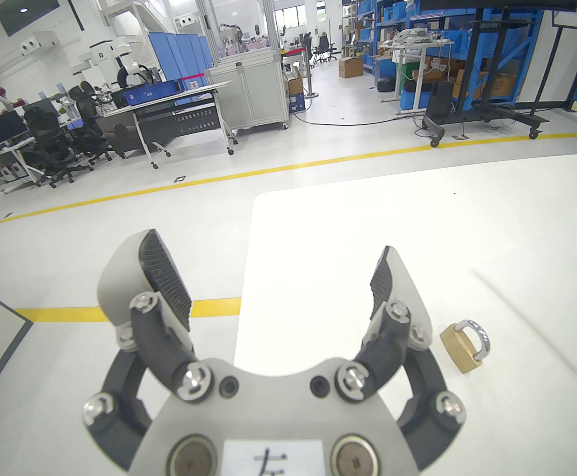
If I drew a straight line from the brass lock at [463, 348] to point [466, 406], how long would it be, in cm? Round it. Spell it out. Six centimetres.
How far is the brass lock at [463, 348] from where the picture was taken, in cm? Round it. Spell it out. Twenty-one centimetres.
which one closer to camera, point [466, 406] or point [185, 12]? Point [466, 406].
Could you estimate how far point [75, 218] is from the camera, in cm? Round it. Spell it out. Two hundred forty centimetres.
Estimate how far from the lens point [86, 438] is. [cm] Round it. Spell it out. Eighty-nine centimetres.
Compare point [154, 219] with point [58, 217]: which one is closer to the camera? Point [154, 219].
